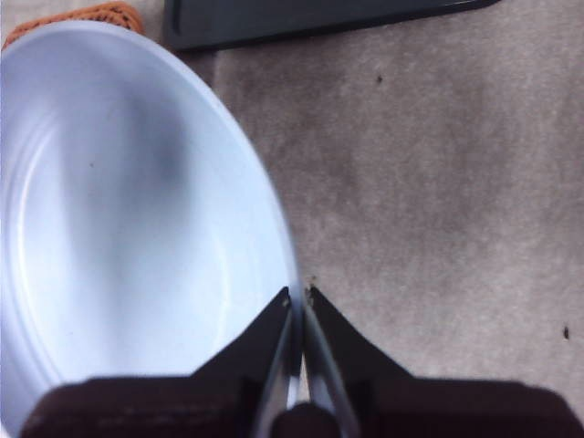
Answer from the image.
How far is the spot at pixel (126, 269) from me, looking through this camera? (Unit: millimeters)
About 189 millimeters
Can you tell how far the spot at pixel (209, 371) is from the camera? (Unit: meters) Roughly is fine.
About 0.08 meters
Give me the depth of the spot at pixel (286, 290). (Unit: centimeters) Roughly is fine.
About 12 centimeters
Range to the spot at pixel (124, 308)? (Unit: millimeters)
About 190 millimeters
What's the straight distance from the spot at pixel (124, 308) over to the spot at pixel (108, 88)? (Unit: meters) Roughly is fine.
About 0.10 meters
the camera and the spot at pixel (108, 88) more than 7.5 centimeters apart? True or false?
True
